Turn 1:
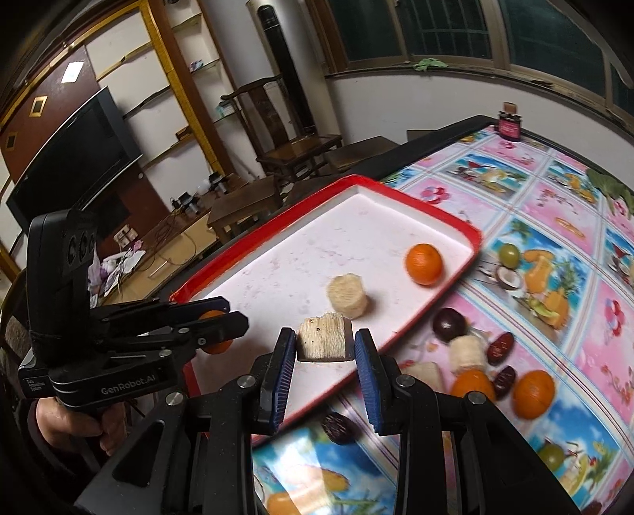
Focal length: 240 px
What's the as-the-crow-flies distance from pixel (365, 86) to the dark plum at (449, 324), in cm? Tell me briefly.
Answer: Best guess: 184.9 centimeters.
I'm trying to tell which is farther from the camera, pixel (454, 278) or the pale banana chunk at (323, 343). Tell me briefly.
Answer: Looks like pixel (454, 278).
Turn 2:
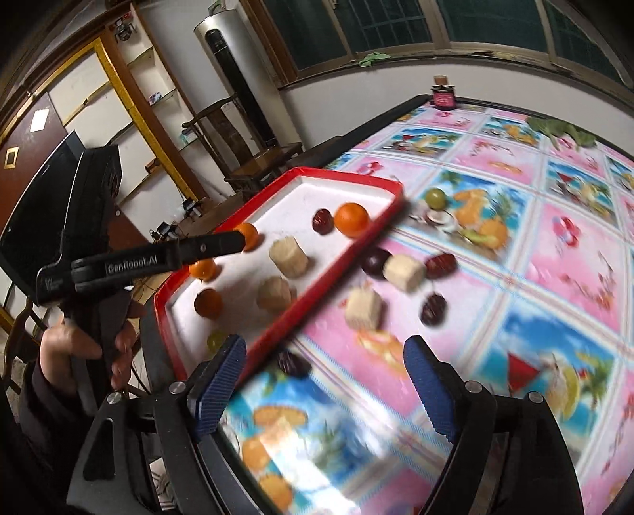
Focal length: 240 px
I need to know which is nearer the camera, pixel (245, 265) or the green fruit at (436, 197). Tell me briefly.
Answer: The green fruit at (436, 197) is closer to the camera.
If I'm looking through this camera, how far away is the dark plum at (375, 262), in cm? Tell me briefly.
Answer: It's roughly 20.5 centimeters from the lens.
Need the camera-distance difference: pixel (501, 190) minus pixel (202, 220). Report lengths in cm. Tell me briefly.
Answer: Around -99.9 centimeters, I think.
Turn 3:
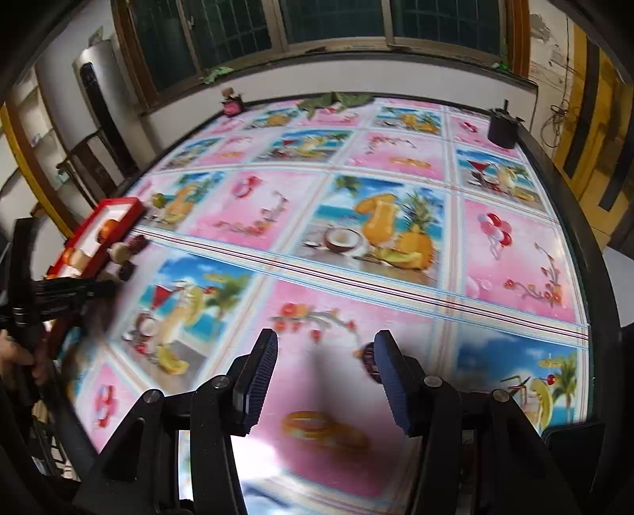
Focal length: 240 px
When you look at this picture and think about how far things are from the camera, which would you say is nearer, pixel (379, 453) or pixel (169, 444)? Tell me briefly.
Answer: It looks like pixel (169, 444) is nearer.
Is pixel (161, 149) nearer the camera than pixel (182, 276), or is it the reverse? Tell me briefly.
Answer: That's pixel (182, 276).
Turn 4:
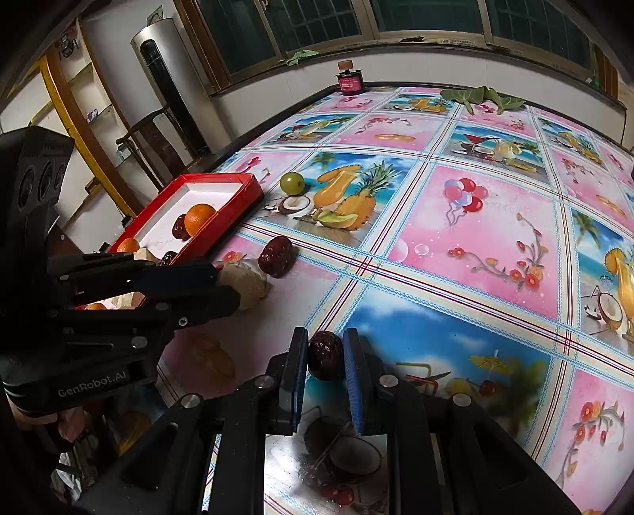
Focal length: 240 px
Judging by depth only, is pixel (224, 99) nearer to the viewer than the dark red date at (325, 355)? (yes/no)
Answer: No
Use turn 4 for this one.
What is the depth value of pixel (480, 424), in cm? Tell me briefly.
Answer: I'd say 5.3 centimeters.
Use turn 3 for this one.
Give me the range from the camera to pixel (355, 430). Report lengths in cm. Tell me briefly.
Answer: About 12.3 centimeters from the camera.
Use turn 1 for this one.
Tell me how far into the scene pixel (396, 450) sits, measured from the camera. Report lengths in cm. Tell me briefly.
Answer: It's roughly 13.1 centimeters from the lens.
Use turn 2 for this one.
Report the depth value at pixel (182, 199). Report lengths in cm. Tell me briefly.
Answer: The depth is 172.6 centimeters.
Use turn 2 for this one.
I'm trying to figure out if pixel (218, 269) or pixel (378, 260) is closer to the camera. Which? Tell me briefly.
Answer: Pixel (378, 260) is the nearer one.
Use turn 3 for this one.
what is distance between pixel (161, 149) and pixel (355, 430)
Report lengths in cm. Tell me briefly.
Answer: I'd say 243.6 centimeters.
